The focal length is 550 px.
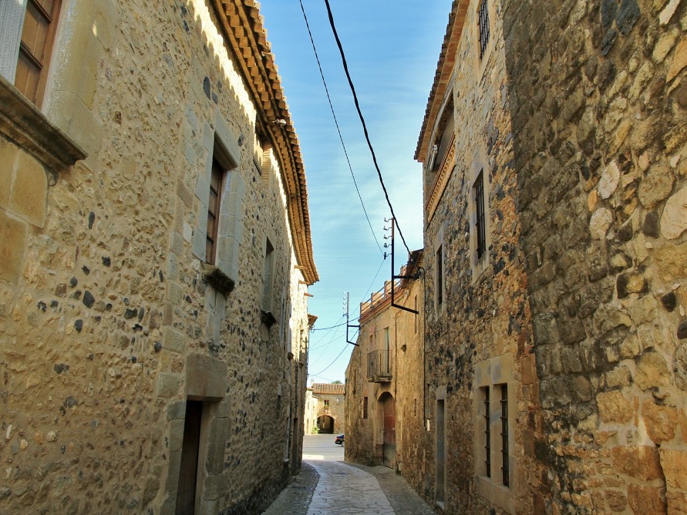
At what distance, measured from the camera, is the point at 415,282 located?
1431cm

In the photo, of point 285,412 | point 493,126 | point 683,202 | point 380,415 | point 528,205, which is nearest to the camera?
point 683,202

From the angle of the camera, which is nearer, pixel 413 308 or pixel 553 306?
pixel 553 306

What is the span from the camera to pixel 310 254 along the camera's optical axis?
51.3 ft

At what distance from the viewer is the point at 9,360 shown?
8.71 feet

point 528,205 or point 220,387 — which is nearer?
point 528,205

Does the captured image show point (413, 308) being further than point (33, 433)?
Yes

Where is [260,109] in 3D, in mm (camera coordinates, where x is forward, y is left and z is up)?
(7931, 1181, 2127)

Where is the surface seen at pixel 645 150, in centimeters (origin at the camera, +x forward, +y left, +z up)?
(250, -138, 49)

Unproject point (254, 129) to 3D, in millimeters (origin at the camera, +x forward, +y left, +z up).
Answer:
(7721, 1247, 1780)

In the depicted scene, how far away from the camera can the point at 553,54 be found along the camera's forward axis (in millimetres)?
3618

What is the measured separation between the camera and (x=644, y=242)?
8.29ft

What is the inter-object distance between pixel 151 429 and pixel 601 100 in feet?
12.6

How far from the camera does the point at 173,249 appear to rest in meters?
4.76

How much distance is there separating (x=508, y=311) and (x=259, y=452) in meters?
4.71

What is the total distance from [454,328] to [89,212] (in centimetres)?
629

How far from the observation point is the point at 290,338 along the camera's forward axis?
1297 centimetres

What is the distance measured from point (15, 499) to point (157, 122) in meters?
2.82

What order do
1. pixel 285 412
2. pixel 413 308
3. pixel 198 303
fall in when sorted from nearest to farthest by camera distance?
pixel 198 303, pixel 285 412, pixel 413 308

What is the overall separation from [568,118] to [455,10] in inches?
226

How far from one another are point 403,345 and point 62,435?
14.3 meters

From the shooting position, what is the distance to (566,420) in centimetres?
337

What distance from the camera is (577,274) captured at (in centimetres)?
324
